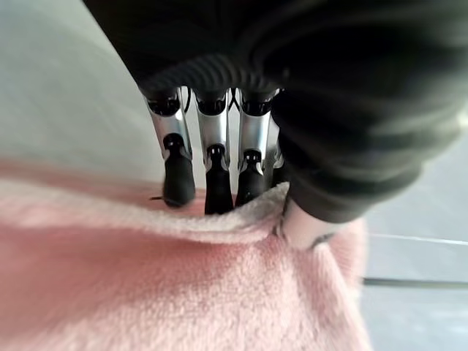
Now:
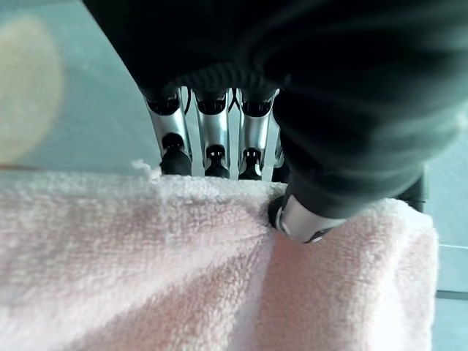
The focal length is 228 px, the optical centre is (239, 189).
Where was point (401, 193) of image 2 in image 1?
hidden
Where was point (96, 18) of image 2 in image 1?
on the gripper
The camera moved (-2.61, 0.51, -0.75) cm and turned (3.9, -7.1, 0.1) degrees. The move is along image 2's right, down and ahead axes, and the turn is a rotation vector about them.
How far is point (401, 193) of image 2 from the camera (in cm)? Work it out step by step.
Same point in image 1: hidden, so can't triangulate
Depth ~ 21.5 cm
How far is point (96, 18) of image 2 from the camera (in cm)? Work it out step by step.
Same point in image 1: it moves with the camera, so can't triangulate
Depth ~ 6.5 cm
